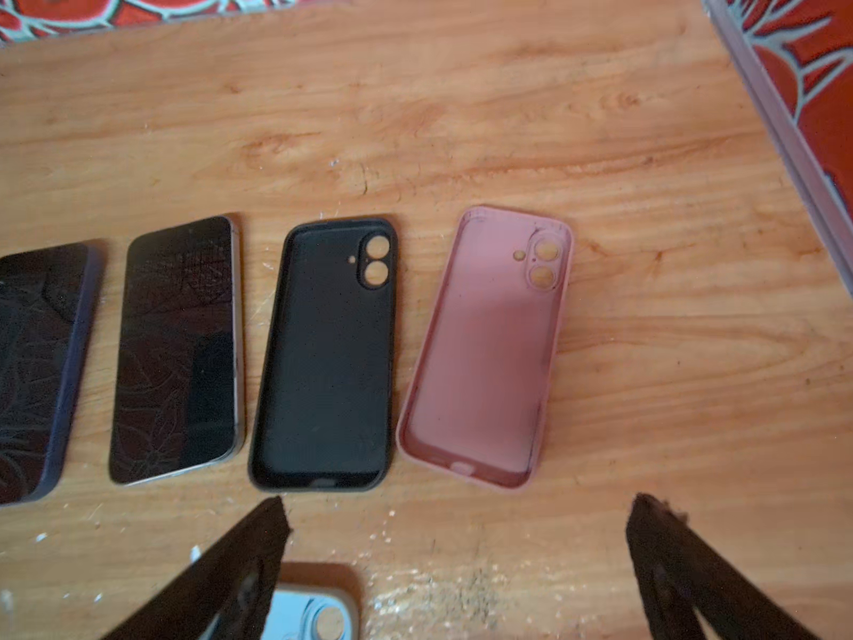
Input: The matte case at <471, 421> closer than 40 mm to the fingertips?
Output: No
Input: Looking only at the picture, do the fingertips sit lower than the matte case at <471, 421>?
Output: Yes
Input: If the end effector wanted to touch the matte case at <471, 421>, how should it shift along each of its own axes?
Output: Right by 9 mm, down by 51 mm and forward by 87 mm
